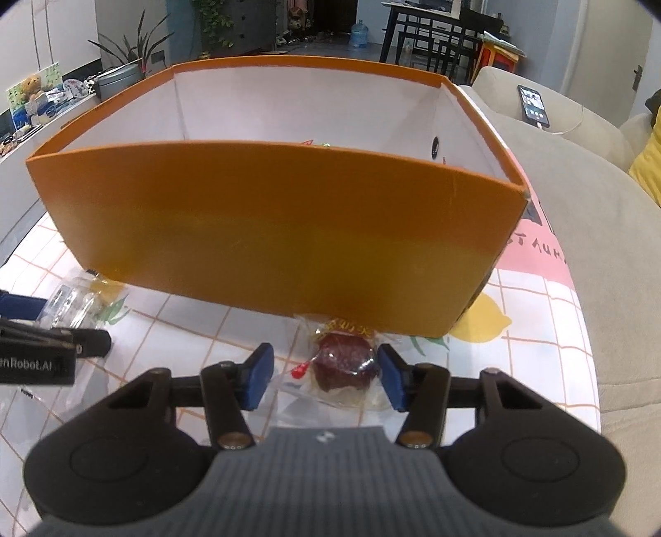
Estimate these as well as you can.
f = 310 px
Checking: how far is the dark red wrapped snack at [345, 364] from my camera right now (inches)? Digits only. 5.0
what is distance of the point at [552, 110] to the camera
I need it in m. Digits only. 0.588
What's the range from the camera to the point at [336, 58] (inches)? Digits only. 9.4
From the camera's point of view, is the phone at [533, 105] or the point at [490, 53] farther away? point at [490, 53]
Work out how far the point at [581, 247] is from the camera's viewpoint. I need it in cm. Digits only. 27.2
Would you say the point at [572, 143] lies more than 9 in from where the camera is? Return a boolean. true
